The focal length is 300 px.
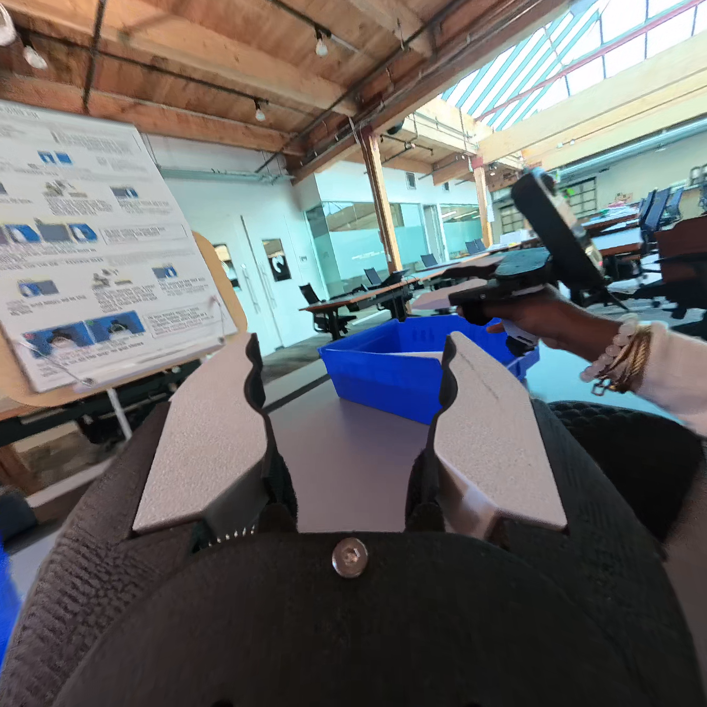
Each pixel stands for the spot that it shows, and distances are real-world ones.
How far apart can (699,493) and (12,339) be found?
70.6 cm

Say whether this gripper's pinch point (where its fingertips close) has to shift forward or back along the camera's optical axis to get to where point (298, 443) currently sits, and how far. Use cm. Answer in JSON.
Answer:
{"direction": "forward", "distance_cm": 29.0}

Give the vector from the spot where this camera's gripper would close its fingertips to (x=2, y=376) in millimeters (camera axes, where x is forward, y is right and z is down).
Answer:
(218, -428, 38)

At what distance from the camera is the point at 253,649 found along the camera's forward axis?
40 millimetres

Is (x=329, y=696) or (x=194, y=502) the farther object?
(x=194, y=502)

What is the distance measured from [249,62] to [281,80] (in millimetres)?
398

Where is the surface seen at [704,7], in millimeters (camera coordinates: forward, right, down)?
(3773, 4471, -4406)

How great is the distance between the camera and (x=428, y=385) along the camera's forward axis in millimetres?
356

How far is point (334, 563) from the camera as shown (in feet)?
0.161

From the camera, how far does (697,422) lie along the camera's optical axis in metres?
0.239

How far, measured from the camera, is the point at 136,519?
2.31 inches

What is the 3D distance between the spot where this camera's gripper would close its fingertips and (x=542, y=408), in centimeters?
8.4

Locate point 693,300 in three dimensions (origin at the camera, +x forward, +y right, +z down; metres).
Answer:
(1.590, 1.822, -0.283)

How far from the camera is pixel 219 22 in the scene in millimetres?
2777

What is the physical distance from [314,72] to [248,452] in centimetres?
513.2

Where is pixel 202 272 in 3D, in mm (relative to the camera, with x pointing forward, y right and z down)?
(557, -284, -152)

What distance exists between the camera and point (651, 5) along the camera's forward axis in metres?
3.672

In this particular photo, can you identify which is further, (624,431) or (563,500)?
(624,431)

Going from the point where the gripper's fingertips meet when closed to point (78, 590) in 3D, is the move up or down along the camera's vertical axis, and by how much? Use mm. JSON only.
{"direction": "down", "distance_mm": 49}

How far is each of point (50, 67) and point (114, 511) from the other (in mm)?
4777

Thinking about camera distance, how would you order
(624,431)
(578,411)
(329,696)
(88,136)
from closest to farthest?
(329,696) → (624,431) → (578,411) → (88,136)

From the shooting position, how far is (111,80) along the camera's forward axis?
3.103 m

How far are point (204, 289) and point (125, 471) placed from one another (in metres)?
0.553

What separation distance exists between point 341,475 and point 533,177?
345mm

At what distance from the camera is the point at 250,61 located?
3122 millimetres

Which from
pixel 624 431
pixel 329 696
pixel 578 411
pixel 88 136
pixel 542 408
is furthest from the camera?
pixel 88 136
